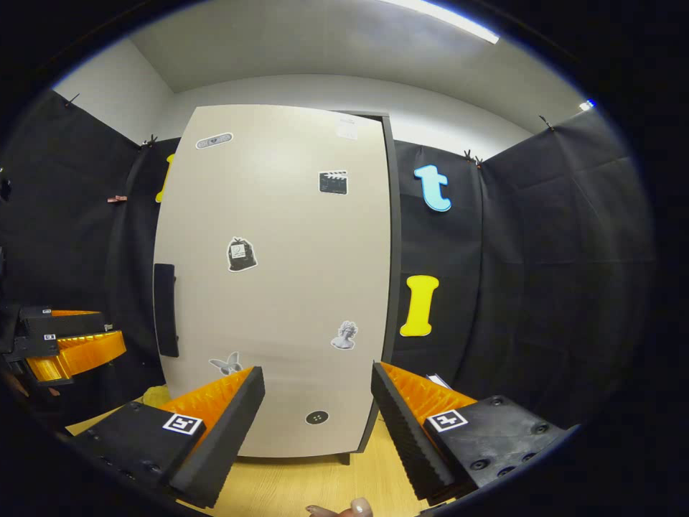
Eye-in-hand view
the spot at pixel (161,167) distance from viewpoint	802 mm.
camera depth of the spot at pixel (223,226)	301 mm.
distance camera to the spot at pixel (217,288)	293 mm.
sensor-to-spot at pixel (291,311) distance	317 mm.
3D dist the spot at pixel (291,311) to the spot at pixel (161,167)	1147 mm.
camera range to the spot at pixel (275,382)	300 mm.
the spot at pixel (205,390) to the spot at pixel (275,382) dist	246 mm.
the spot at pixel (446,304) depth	954 mm.
